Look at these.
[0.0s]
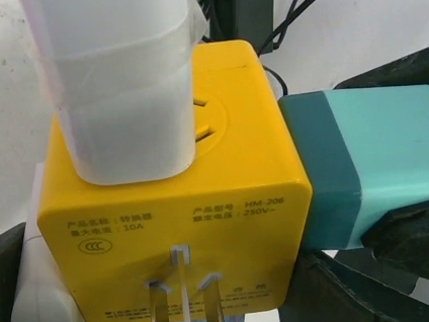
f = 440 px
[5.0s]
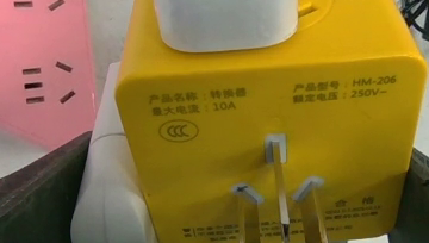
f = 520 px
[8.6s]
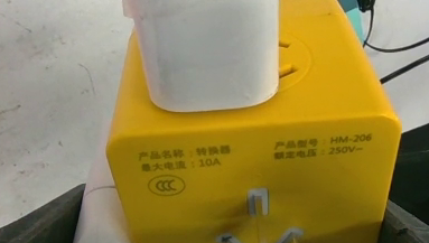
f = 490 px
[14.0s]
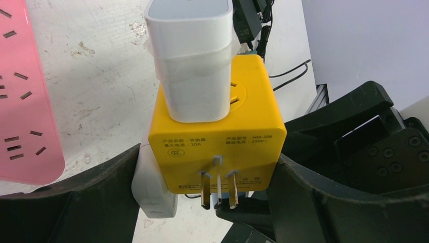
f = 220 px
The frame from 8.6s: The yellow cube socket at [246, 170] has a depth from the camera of 10 cm.
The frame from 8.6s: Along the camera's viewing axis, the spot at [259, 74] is 9 cm out.
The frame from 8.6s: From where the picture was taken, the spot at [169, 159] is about 9 cm away.
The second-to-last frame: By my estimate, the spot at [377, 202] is 10 cm from the camera.
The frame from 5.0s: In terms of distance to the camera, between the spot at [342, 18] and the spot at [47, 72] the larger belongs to the spot at [47, 72].
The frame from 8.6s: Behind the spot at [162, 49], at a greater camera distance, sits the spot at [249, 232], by 2 cm.
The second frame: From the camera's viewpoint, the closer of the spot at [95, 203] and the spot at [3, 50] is the spot at [95, 203].
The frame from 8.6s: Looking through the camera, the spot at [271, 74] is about 9 cm away.
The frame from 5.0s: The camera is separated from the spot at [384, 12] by 10 cm.
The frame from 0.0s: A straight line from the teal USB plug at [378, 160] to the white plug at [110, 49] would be 7 cm long.
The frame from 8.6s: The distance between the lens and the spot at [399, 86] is 50 cm.
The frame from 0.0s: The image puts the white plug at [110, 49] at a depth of 7 cm.
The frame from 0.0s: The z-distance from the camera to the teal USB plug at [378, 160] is 11 cm.
